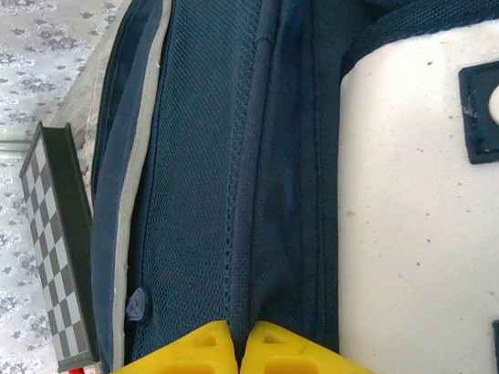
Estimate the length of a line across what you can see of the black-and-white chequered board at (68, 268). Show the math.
Real span ≈ 35.0 cm
Edges: (41, 125), (87, 364)
Span in pixels = √((87 − 41)² + (364 − 125)²) = 243 px
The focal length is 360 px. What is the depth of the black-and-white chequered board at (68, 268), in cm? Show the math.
Depth = focal length × real span ÷ span in pixels = 360 × 35.0 ÷ 243 = 51.9 cm
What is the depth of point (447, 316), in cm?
8.5
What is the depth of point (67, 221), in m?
0.495
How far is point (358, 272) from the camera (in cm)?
9.9
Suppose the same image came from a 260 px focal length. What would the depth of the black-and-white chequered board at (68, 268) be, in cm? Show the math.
Depth = focal length × real span ÷ span in pixels = 260 × 35.0 ÷ 243 = 37.4 cm
